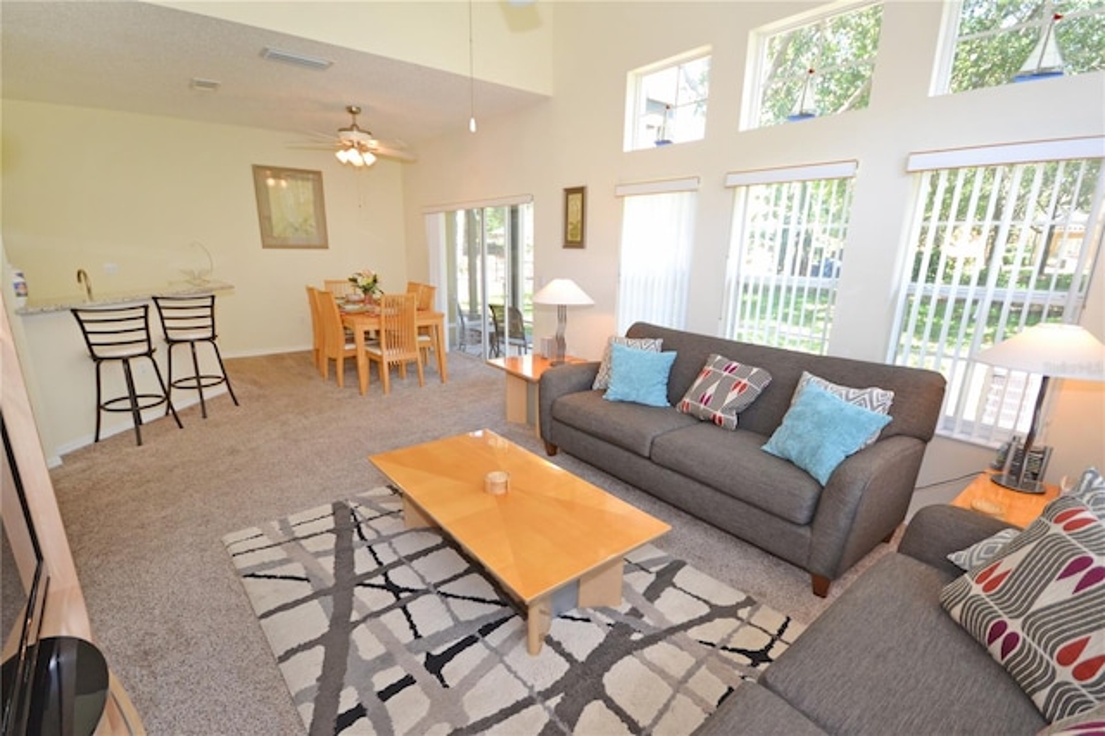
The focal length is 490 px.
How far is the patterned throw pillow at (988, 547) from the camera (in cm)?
147.9
